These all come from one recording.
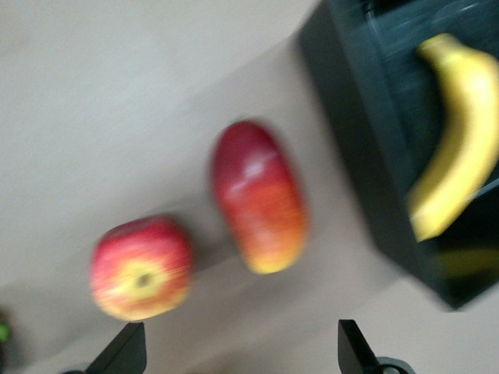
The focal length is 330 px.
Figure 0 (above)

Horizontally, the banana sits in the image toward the right.
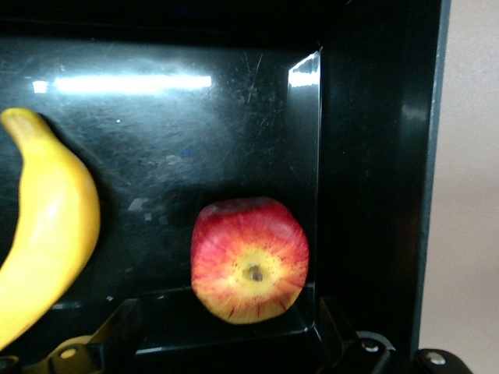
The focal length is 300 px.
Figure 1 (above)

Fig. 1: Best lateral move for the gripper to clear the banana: right.
